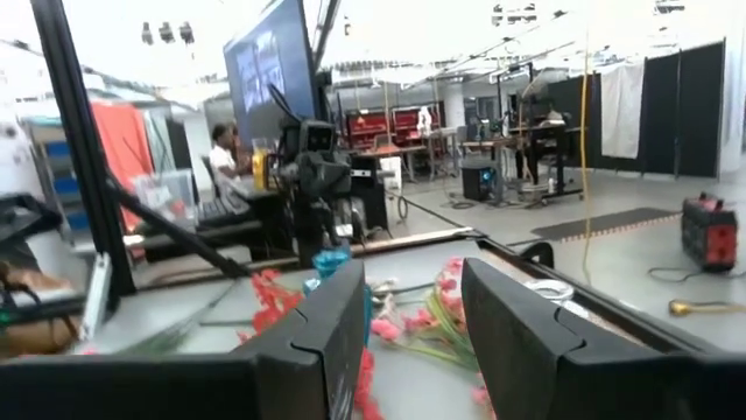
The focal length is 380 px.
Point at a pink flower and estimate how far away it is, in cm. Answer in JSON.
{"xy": [385, 328], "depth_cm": 47.9}
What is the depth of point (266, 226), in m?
1.158
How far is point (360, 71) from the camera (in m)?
5.337
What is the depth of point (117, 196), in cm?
68.5
